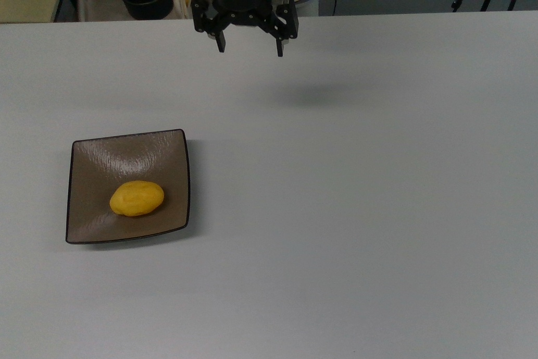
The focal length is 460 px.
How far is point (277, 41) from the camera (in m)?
0.701
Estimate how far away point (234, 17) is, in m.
0.653
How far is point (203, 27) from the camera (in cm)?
68.8
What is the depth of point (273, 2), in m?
0.647
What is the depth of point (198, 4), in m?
0.645
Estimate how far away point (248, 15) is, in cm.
64.6
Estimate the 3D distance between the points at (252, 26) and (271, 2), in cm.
4.8
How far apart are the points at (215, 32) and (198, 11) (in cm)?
4.2
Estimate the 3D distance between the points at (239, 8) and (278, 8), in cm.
6.1
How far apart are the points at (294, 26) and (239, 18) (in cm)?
8.1
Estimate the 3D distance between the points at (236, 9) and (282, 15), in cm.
6.9
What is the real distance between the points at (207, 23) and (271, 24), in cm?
10.0
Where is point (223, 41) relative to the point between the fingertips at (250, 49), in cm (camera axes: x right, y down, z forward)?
-4.2, -1.0, -0.7
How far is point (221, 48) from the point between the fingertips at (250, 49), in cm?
4.5
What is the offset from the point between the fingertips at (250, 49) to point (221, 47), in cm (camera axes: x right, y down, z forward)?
-4.3, 0.1, -1.4
